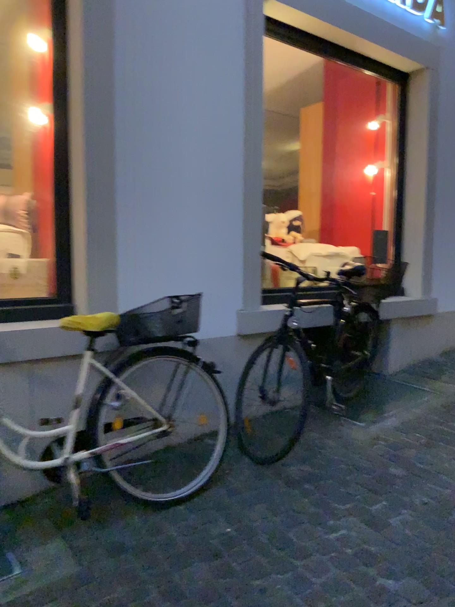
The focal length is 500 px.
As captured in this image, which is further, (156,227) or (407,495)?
(156,227)

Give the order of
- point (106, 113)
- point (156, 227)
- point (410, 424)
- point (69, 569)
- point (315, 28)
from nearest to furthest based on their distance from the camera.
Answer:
point (69, 569), point (106, 113), point (156, 227), point (410, 424), point (315, 28)

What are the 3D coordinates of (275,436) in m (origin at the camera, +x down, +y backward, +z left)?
(0.83, -2.99, -0.29)

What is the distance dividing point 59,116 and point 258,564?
215cm

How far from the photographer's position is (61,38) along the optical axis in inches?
96.4

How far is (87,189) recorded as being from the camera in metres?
2.54

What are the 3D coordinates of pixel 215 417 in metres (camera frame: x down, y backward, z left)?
(0.71, -2.97, 0.06)

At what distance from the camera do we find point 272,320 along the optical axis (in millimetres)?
3219

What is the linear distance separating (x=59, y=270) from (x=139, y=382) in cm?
80

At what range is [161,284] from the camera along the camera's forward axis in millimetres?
2777

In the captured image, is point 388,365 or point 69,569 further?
point 388,365

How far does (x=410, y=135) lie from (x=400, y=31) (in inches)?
32.2

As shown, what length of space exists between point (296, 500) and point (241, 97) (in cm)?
225

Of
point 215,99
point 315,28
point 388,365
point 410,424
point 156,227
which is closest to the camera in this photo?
point 156,227

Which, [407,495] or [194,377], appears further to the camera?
[194,377]

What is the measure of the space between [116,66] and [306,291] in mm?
1730

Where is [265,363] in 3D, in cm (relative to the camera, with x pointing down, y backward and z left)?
(41, -314, -24)

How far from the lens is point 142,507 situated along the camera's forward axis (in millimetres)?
2355

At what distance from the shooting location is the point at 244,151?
3004mm

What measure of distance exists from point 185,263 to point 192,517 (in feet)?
4.38

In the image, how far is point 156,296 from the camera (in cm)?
274

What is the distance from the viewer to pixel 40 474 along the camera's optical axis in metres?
2.44

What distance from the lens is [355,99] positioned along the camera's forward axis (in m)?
4.72
